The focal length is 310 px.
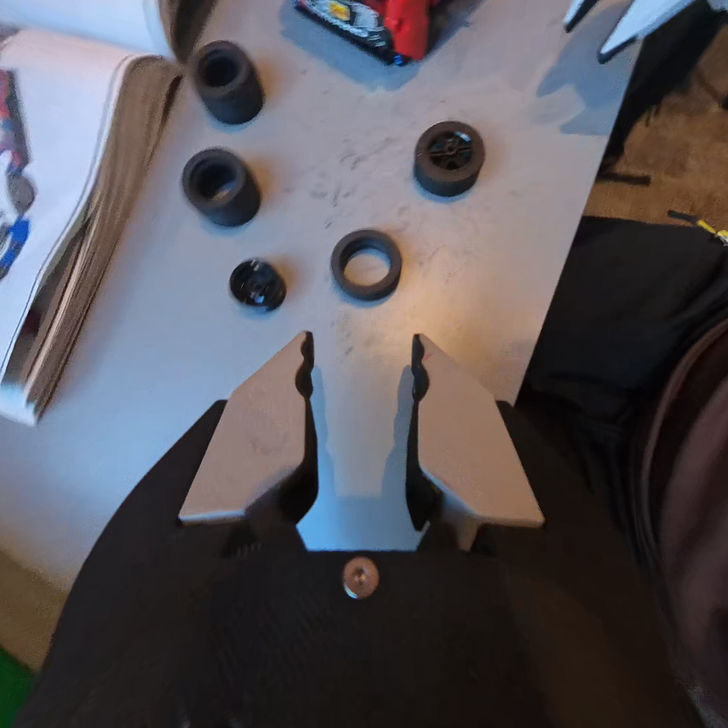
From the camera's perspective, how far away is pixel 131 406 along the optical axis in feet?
0.64

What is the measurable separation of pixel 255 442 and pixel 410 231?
169 millimetres

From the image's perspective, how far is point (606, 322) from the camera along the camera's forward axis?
0.26m

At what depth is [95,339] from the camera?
20.2 centimetres

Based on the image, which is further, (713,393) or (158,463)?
(713,393)

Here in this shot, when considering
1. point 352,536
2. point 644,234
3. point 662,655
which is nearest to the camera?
point 662,655

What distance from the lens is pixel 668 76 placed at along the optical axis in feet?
2.03

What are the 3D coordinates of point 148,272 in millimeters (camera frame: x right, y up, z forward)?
(-146, 62, 206)

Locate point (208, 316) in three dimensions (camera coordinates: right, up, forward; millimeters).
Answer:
(-101, 31, 199)

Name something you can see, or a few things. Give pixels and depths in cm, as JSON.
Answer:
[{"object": "white table", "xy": [157, 394], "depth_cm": 19.4}, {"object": "open instruction book", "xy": [59, 197], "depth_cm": 19.2}]

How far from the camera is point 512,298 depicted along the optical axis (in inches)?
7.30

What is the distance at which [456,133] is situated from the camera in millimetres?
189

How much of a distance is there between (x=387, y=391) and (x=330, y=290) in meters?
0.07

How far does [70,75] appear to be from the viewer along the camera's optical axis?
0.19 m

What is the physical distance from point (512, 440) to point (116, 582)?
87mm

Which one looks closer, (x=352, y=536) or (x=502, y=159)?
(x=352, y=536)

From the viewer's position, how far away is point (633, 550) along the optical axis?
23.5 centimetres

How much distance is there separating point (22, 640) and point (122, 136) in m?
0.31
